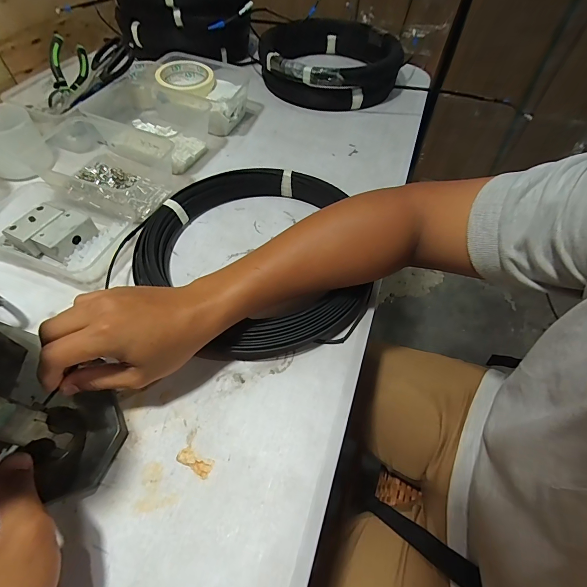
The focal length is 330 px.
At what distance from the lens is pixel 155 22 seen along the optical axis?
0.627 meters

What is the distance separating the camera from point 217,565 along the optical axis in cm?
25.1

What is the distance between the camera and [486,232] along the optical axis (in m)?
0.274

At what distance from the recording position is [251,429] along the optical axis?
1.019ft

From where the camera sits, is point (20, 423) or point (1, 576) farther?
point (20, 423)

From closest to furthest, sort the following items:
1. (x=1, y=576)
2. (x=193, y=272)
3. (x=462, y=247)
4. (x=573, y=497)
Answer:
1. (x=1, y=576)
2. (x=573, y=497)
3. (x=462, y=247)
4. (x=193, y=272)

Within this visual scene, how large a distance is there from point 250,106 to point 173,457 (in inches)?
24.42

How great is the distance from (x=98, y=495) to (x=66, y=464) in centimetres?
3.7

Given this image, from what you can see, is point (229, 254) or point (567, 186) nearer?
point (567, 186)

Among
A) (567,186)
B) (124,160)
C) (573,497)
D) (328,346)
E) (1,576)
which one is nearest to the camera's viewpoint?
(1,576)

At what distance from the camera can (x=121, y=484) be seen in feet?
0.925

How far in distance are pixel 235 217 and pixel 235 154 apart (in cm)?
15.4

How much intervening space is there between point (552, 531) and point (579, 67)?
4.491 feet

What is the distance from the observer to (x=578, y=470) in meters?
0.222

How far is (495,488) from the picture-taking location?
31.1 centimetres

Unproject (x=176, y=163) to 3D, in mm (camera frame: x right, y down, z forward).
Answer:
(-185, -207, 517)

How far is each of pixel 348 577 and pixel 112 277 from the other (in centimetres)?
45.5

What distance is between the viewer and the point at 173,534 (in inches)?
10.33

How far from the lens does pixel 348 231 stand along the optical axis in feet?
1.040

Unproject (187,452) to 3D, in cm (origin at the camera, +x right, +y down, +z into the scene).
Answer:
(-9.7, 14.5, 29.8)

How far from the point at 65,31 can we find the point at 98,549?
104.5 centimetres

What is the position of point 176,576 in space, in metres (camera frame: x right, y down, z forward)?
(-0.088, 0.215, 0.247)

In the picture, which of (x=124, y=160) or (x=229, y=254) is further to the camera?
(x=124, y=160)
